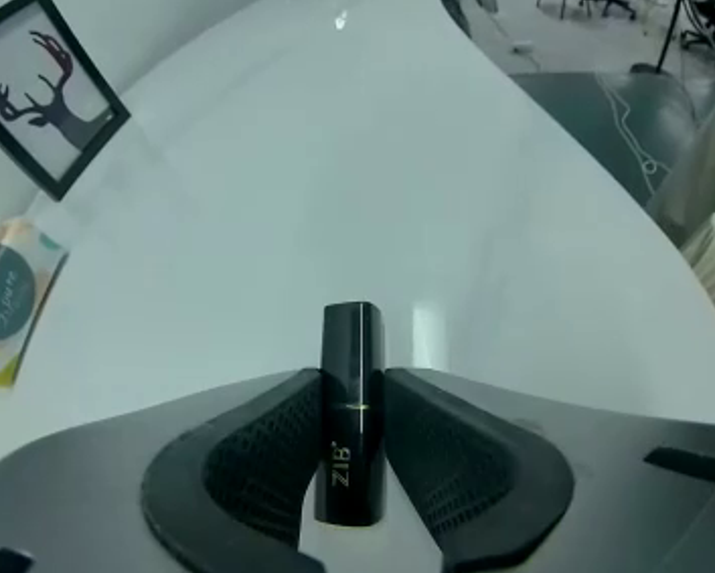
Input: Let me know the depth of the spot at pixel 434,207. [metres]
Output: 0.159 metres
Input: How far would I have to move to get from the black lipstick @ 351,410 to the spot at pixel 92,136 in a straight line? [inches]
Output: 16.3 inches
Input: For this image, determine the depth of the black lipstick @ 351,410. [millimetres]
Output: 111 millimetres
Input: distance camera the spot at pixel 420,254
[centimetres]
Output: 14.9 centimetres
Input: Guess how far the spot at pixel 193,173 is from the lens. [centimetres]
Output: 21.4 centimetres
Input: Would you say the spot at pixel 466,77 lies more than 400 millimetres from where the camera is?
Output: No
